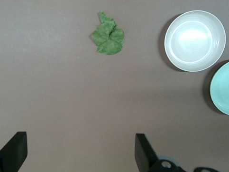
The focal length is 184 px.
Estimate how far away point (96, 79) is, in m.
0.646
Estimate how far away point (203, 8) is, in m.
0.606
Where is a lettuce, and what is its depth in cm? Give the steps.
Pixel: (107, 37)
Opposite edges: (102, 53), (114, 20)
Size in pixels = √((114 - 102)² + (53 - 20)²) = 35 px
True size ≈ 11.6 cm
Distance = focal length · true size / size in pixels = 184 · 11.6 / 35 = 61.0 cm
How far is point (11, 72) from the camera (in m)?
0.648
